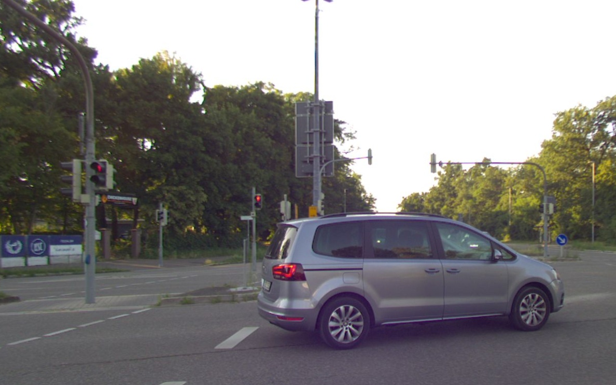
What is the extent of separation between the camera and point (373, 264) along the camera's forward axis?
6535 mm

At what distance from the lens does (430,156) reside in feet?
101

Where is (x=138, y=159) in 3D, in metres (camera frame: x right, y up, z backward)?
(-11.74, 2.21, -38.46)

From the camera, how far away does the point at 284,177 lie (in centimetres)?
6142

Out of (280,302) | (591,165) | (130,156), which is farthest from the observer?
(591,165)

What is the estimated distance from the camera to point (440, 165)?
30.2 meters

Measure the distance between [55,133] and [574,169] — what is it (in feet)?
205

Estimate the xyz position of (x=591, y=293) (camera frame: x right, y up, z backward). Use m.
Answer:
(6.60, -2.27, -11.23)

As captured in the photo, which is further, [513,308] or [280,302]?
[513,308]

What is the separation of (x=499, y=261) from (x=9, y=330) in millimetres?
7754

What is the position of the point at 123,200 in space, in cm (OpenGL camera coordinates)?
(-1199, -56, -3584)

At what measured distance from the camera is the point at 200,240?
41.3 m

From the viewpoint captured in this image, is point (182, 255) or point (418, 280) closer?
point (418, 280)

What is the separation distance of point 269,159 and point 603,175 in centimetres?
4066

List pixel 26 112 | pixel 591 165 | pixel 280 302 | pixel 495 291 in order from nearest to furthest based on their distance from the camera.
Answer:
pixel 280 302, pixel 495 291, pixel 26 112, pixel 591 165

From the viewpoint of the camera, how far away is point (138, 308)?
36.1 feet

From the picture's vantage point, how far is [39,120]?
31.7 meters

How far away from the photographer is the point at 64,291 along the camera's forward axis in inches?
602

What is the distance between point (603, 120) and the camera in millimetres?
66400

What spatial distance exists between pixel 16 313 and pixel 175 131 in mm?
28450

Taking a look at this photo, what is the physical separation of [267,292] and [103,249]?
99.0 ft

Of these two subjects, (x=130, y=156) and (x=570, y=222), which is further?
(x=570, y=222)

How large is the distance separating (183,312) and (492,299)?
594 cm
